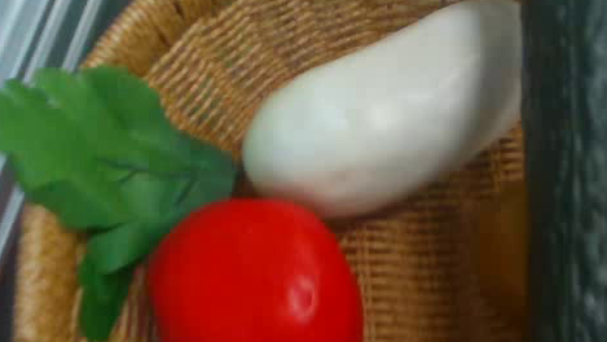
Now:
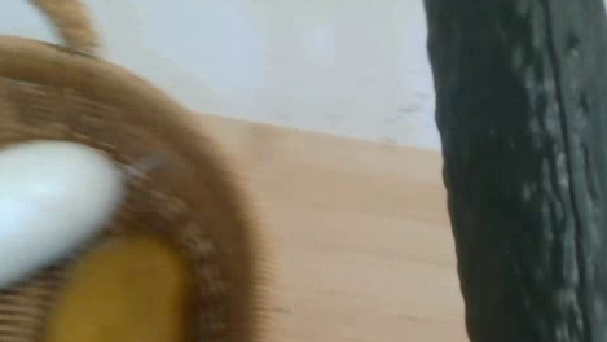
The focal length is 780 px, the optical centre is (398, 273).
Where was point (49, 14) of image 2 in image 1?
out of view
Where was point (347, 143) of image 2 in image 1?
out of view
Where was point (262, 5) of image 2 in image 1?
out of view
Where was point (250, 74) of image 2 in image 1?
out of view
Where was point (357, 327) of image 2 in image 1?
out of view
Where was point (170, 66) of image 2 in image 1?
out of view
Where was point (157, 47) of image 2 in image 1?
out of view
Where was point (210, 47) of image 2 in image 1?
out of view
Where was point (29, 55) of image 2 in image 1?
out of view
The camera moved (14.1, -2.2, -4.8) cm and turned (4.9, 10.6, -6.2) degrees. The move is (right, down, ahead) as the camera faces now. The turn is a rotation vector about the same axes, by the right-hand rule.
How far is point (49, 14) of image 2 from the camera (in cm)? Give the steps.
Same point in image 1: out of view, so can't triangulate
Depth by eye ≈ 44.1 cm
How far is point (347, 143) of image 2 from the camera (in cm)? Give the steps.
Same point in image 1: out of view, so can't triangulate
Depth by eye ≈ 44.5 cm
